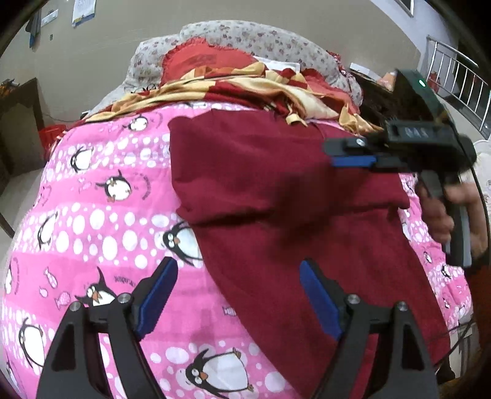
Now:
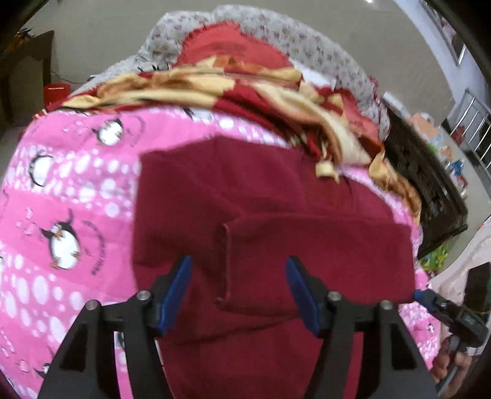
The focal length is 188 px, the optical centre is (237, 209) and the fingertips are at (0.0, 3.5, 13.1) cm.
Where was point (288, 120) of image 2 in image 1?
[259, 95]
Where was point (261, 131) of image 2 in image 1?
[242, 107]
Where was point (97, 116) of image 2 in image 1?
[122, 119]
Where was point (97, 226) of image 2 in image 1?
[142, 173]
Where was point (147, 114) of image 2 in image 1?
[161, 110]
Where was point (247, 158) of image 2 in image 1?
[235, 118]
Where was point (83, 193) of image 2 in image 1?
[126, 160]
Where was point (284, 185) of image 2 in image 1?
[264, 129]
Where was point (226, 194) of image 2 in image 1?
[228, 136]
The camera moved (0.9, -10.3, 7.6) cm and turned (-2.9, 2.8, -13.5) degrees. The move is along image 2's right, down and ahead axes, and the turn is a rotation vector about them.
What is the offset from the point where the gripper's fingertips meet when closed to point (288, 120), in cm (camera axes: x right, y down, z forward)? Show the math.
Same point in image 1: (259, 95)
Lens distortion: too large to triangulate
Estimated depth ≈ 25.1 cm
Right of the camera ≈ 7.7 cm
Down from the camera ≈ -13.4 cm
From the fingertips = (right, down, depth) − fingertips = (7.7, -13.4, 25.1) − (0.0, 3.5, 13.1) = (7.7, -16.9, 12.0) cm
Between the fingers? no
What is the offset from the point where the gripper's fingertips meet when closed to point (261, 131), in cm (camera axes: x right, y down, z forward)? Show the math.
Same point in image 1: (242, 107)
Lens distortion: too large to triangulate
Estimated depth ≈ 24.8 cm
Right of the camera ≈ 3.5 cm
Down from the camera ≈ -11.1 cm
From the fingertips = (right, down, depth) − fingertips = (3.5, -11.1, 24.8) − (0.0, 3.5, 13.1) = (3.5, -14.6, 11.7) cm
Between the fingers? no
